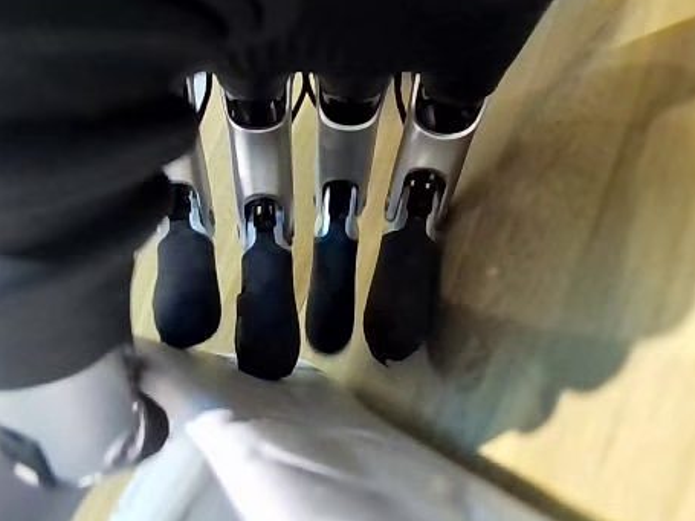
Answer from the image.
Q: Using depth, how far is point (193, 8) from the grey slipper at (345, 506)? Round it. Answer in a sentence.
A: The estimated distance from the grey slipper at (345, 506) to point (193, 8) is 8 cm.
Q: Which one is closer up, point (193, 8) or the grey slipper at (345, 506)? Answer in a sentence.
A: Of the grey slipper at (345, 506) and point (193, 8), the one nearer the lens is point (193, 8).
Q: Point (26, 388) from point (281, 240), distance? Round it. Answer in a sentence.
A: Point (26, 388) and point (281, 240) sit about 7 cm from each other.
Q: I want to know how far point (526, 197) is from the camera. Round it. Answer in a sentence.
A: In camera coordinates, point (526, 197) has a depth of 10 cm.
Q: Checking: how far is point (425, 376) from my camera right now? Round it. Answer in a sentence.
A: Point (425, 376) has a depth from the camera of 11 cm.
Q: What is the depth value of point (26, 388)? Round it. Answer in a sentence.
A: The camera's distance to point (26, 388) comes out to 6 cm.
Q: Hey, which is nearer the camera, point (281, 240) or point (596, 52)? Answer in a sentence.
A: The nearer to the camera, of point (281, 240) and point (596, 52), is point (596, 52).
Q: Find the depth of point (353, 95). Round it. Answer in a sentence.
A: Seen from the camera, point (353, 95) lies at a depth of 9 cm.
